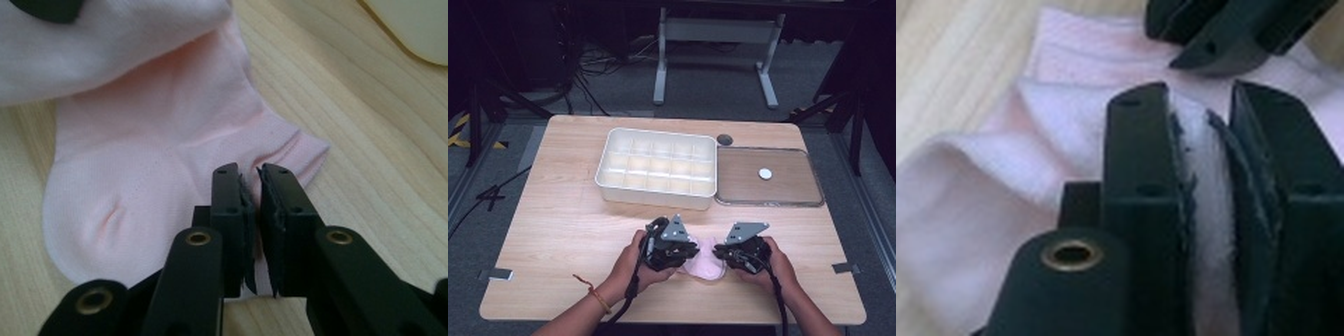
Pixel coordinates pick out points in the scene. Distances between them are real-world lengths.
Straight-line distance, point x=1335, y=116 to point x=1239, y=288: 8.0cm.
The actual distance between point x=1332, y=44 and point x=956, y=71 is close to 10.2cm.
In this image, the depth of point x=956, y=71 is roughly 18.8cm.
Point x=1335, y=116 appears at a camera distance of 15.8cm.
